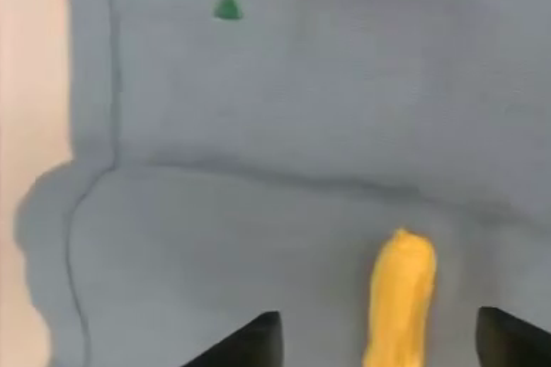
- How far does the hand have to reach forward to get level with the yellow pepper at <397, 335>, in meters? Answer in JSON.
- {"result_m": 0.009}
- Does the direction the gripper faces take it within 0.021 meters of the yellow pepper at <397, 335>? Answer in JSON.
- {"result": true}
